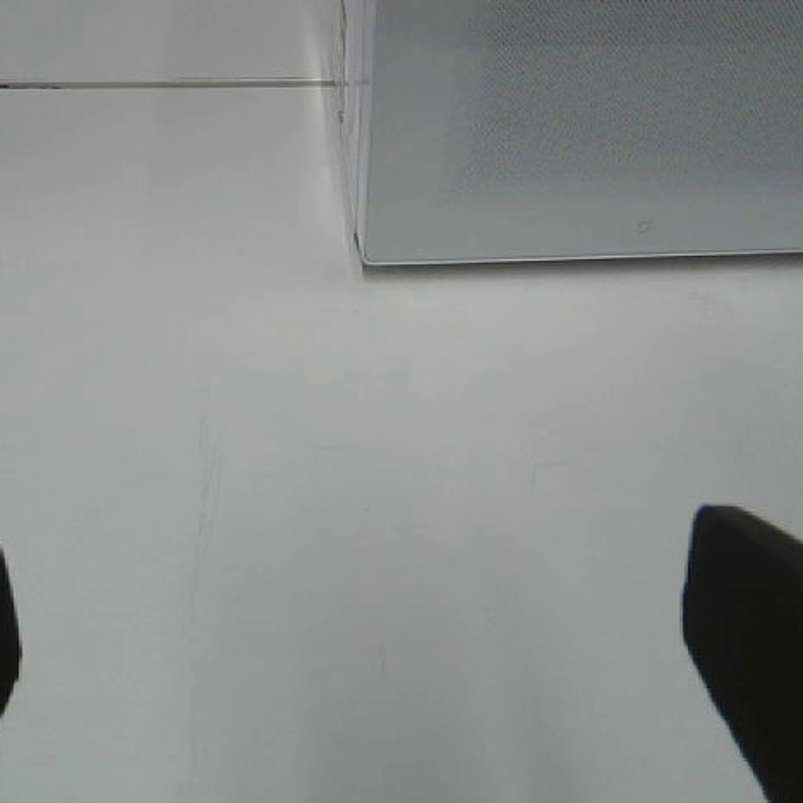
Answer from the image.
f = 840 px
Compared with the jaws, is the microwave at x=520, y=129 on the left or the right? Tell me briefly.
My answer: right.
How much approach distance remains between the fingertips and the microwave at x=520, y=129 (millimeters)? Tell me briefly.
386 mm or so.
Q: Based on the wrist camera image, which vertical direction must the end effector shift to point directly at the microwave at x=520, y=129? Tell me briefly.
Looks like up.
